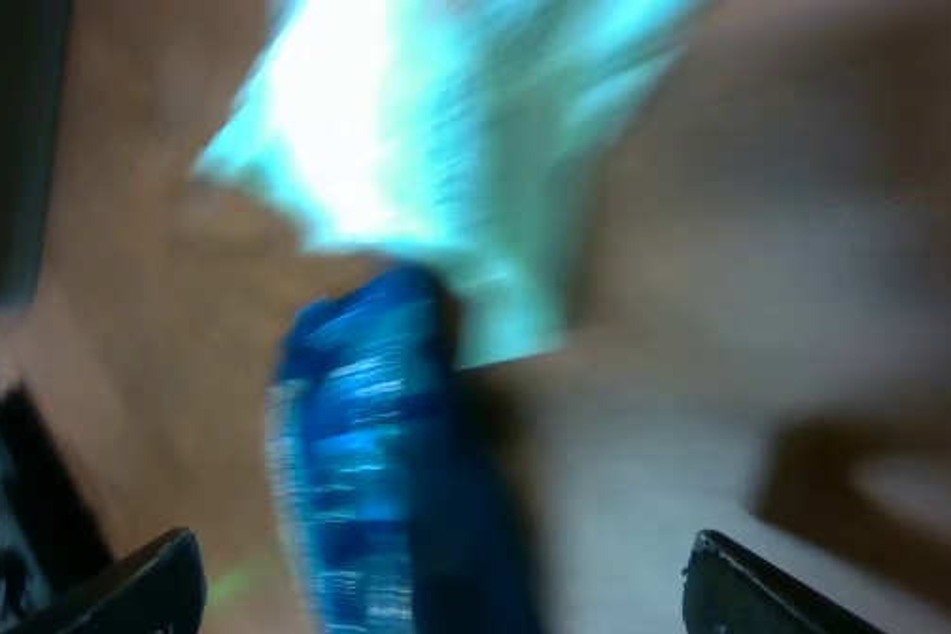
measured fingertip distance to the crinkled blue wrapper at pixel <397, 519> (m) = 0.02
